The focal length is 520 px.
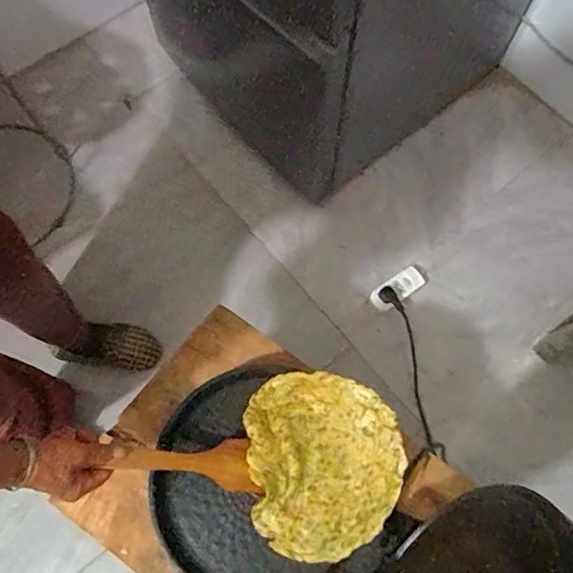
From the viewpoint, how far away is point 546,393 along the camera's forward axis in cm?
106.6

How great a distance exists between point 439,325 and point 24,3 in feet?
4.065

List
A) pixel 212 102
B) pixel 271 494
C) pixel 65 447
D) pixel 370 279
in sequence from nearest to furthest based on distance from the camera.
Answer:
pixel 65 447 < pixel 271 494 < pixel 370 279 < pixel 212 102

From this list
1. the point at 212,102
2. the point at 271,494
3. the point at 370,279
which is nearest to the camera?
the point at 271,494

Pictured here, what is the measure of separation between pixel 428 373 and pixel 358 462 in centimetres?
48.7

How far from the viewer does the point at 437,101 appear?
1.246 meters

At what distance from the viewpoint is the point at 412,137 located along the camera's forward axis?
131.1 centimetres

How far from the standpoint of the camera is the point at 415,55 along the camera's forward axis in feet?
3.947

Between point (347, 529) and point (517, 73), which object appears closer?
point (347, 529)

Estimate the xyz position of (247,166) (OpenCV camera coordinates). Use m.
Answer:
(-0.092, -0.285, 1.229)

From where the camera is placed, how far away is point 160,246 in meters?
1.226

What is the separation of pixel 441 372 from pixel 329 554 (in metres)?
0.565

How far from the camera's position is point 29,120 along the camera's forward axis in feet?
4.203

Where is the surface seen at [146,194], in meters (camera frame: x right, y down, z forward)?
(-0.329, -0.215, 1.218)

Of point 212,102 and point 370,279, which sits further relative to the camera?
point 212,102

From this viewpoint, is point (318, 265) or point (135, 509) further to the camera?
point (318, 265)

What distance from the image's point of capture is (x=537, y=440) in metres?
1.033

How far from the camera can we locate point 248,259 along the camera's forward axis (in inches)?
46.92

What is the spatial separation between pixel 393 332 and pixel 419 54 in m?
0.645

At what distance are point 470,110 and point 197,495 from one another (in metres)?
1.111

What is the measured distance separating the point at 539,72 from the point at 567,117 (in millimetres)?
127

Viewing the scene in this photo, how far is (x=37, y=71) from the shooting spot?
1.317 metres

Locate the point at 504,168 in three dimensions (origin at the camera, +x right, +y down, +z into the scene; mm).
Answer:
(532, -288, 1268)
